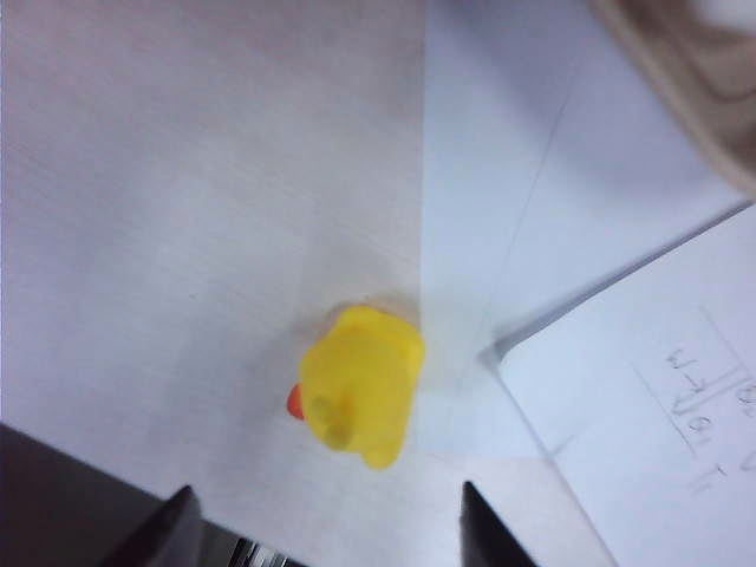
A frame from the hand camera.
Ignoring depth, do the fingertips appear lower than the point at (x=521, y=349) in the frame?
Yes.
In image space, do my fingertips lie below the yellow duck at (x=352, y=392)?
Yes.
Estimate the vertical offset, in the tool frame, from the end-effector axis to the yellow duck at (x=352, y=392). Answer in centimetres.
Down 2.6 cm.
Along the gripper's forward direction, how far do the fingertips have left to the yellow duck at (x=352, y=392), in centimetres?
Around 5.2 cm.
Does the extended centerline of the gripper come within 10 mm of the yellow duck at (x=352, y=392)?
No.
